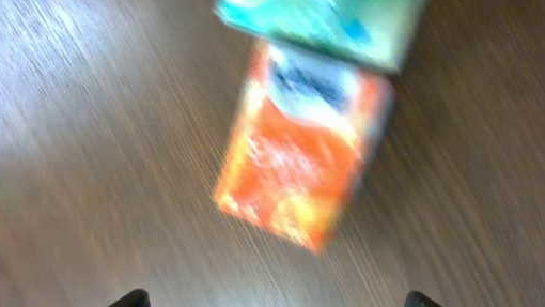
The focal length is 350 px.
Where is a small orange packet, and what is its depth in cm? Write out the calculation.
Pixel: (314, 109)
Endpoints: (263, 226), (330, 60)
Size in the image = √((330 − 263)² + (226 − 60)²) = 179 px
Real size ≈ 7.3 cm
Depth = focal length × real size / size in the image = 350 × 7.3 / 179 = 14.3 cm
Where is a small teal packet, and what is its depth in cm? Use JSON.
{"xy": [353, 24], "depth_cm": 12.5}
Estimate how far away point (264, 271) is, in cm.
18.8
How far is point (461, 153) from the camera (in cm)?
15.0
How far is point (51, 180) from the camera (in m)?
0.217
